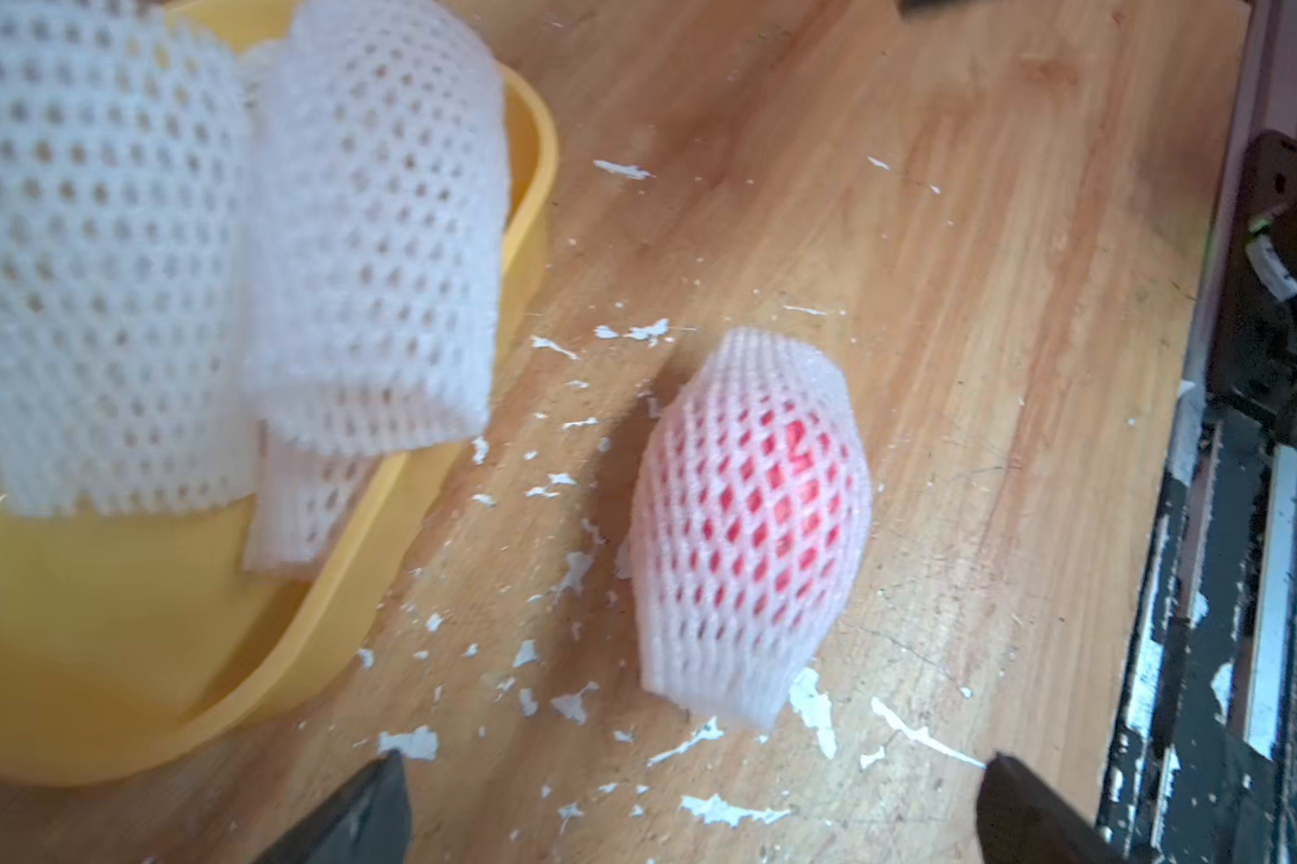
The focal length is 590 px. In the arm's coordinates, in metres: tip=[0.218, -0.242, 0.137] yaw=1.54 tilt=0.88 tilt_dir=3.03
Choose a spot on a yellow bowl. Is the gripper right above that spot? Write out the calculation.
Yellow bowl: pixel (54, 650)
Spot straight below the gripper: (661, 753)
Offset right in the picture ≈ -0.200 m
Offset up in the picture ≈ 0.030 m
Picture right, in the arm's axes = (cos(yaw), sin(yaw)) = (cos(1.54), sin(1.54)) = (0.031, 1.000)
Picture up, in the arm's axes = (-sin(yaw), cos(yaw)) = (-1.000, 0.031)
Move = offset right · picture right + offset up · picture up = -0.200 · (0.031, 1.000) + 0.030 · (-1.000, 0.031) = (-0.036, -0.199) m
New position = tip + move = (0.218, -0.242) + (-0.036, -0.199) = (0.182, -0.441) m
Distance to move = √((-0.036)² + (-0.199)²) = 0.202 m
Lined up (within 0.02 m)? 0.202 ≥ 0.02, so no
